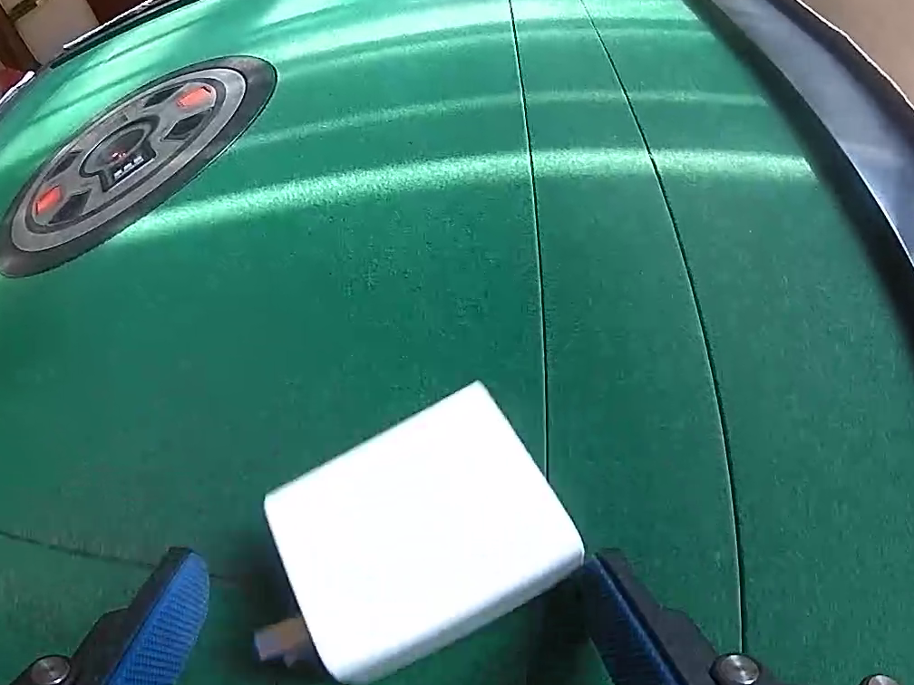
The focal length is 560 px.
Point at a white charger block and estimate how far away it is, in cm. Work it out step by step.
Location: (434, 528)
Opposite edges: (297, 602), (540, 471)
Apparent size = sqrt((540 - 297)**2 + (602 - 471)**2) = 276 px
True size ~ 5.5 cm
Distance from the camera = focal length * true size / apparent size = 560 * 5.5 / 276 = 11.2 cm
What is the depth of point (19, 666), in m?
0.142
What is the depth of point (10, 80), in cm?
209.6
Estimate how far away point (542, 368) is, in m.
0.152
